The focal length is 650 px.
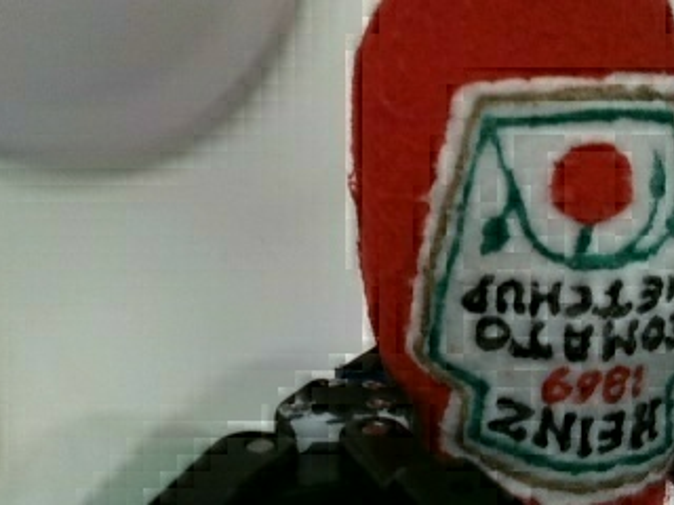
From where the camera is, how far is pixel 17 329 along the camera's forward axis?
1.100 ft

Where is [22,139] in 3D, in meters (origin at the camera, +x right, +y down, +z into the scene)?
(-0.155, -0.056, 0.333)

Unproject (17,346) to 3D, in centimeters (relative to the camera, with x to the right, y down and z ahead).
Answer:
(-15.7, 4.6, 33.5)

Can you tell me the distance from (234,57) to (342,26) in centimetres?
5.6

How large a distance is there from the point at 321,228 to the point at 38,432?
0.562ft

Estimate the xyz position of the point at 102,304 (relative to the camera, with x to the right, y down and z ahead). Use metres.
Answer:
(-0.116, 0.026, 0.333)

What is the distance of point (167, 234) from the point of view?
0.332 metres

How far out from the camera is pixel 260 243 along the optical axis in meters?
0.328

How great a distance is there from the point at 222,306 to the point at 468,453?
9.26 inches

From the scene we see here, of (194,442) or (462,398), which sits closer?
(462,398)

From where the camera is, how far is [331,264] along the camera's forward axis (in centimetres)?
32.4

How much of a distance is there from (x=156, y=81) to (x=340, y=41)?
0.093m

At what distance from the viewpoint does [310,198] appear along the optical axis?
32.7cm

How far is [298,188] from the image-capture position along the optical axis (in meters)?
0.328

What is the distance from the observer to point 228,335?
1.075 feet

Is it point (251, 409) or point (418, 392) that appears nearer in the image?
point (418, 392)

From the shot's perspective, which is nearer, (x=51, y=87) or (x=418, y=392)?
(x=418, y=392)

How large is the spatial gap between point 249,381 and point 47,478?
110 mm

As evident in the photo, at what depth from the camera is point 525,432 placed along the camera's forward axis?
10.4cm

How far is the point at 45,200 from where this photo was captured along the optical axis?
33.7 centimetres

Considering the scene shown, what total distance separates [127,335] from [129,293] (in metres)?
0.021
